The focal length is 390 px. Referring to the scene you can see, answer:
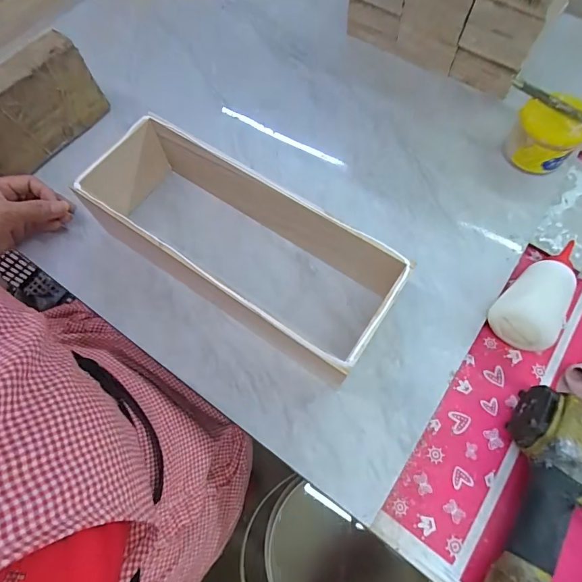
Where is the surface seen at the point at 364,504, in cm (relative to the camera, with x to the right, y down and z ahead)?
(6.8, 19.8, 35.7)

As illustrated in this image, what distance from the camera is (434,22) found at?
0.521 m

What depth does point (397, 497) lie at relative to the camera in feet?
1.207

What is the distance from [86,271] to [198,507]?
297 mm

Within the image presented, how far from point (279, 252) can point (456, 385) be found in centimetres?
24.5

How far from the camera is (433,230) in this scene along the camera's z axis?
0.472 meters

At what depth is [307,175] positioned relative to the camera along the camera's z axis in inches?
20.30

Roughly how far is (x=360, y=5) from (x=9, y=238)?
582 mm

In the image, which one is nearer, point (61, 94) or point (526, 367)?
point (526, 367)

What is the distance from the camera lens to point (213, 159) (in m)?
0.422

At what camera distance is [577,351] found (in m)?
0.428

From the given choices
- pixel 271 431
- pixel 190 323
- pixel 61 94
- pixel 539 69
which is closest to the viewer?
pixel 271 431

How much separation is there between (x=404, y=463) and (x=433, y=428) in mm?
49

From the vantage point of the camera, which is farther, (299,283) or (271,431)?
(299,283)

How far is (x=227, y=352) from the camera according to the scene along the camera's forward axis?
41.6 cm

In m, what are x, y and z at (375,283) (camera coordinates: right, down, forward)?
(0.096, -0.008, 0.439)

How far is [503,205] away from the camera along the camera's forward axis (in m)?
0.498

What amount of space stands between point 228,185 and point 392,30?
0.374 metres

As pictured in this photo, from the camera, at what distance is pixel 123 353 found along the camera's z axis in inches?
18.12

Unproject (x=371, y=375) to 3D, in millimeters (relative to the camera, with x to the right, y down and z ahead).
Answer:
(85, 88, 404)

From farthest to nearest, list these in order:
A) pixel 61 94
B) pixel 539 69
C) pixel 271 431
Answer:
1. pixel 539 69
2. pixel 61 94
3. pixel 271 431

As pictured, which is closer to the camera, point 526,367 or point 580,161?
point 526,367

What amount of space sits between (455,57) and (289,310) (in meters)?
0.433
